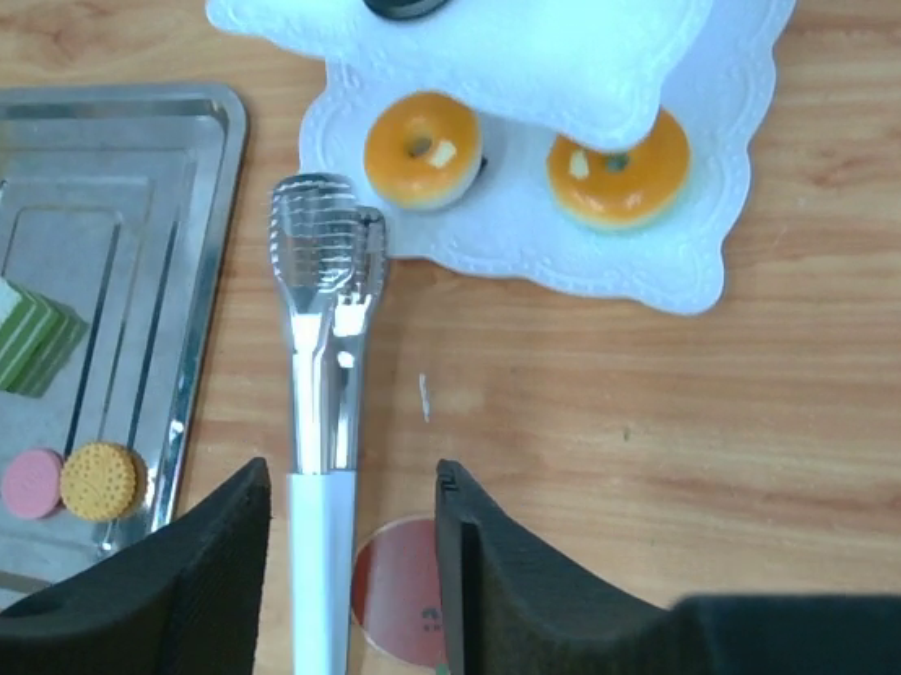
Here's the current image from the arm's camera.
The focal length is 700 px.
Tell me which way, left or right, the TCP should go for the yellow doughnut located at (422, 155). Right
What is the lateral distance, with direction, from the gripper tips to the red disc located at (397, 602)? Right: 1.3 cm
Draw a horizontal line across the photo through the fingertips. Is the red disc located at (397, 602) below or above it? Below
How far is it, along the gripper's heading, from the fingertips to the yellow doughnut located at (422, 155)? Around 26.0 cm
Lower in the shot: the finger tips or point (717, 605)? Point (717, 605)
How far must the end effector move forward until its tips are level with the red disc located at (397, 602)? Around 7.1 cm
